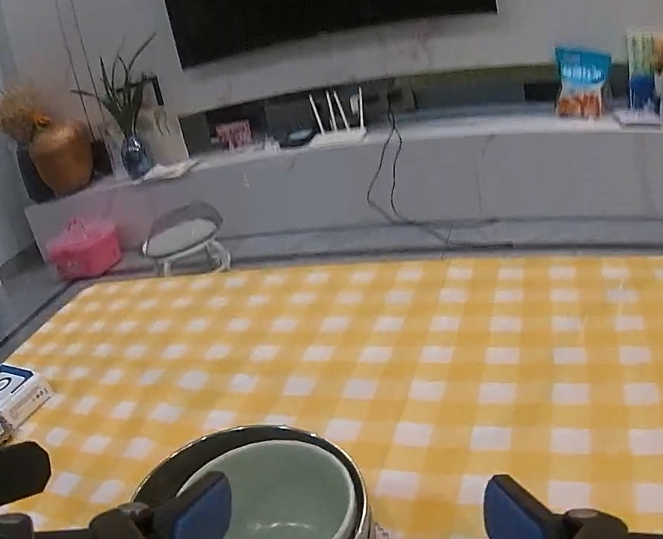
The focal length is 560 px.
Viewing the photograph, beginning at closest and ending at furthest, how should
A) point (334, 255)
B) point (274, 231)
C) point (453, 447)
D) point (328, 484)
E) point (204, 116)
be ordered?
point (328, 484) → point (453, 447) → point (334, 255) → point (274, 231) → point (204, 116)

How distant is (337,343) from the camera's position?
0.564m

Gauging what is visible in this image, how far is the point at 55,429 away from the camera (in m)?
0.525

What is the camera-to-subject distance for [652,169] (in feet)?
4.916

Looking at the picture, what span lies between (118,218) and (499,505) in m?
2.317

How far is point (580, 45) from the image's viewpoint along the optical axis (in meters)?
1.619

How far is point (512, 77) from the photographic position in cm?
175.6

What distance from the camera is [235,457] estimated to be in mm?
280

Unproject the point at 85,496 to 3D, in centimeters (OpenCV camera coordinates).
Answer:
(-21.7, 18.9, 42.5)

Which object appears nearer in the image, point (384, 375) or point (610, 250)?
point (384, 375)

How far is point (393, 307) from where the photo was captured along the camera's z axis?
602 mm

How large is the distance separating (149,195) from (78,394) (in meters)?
1.653

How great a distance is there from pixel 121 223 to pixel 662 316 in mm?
2137

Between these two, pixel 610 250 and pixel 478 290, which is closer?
pixel 478 290

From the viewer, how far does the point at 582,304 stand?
1.747 ft

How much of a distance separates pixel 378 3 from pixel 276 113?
590 mm

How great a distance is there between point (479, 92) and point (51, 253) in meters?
1.767

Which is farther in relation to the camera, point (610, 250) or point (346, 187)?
point (346, 187)

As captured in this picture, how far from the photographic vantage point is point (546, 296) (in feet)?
1.836

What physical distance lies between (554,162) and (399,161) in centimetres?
48.7

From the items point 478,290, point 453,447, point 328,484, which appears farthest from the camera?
point 478,290

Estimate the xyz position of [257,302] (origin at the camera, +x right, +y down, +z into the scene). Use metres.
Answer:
(-0.091, 0.040, 0.686)

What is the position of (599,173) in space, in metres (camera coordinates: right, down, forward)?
(0.812, -0.316, 1.566)
